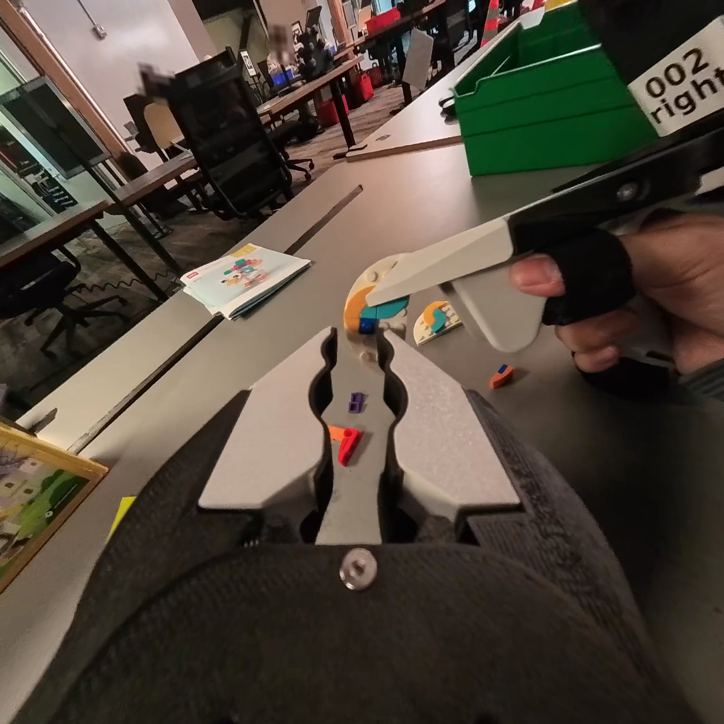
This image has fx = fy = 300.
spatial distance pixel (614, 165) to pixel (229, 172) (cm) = 211
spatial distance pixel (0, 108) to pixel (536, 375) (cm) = 220
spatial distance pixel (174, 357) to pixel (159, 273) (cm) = 305
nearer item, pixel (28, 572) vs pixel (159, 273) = pixel (28, 572)
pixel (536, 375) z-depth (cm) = 19
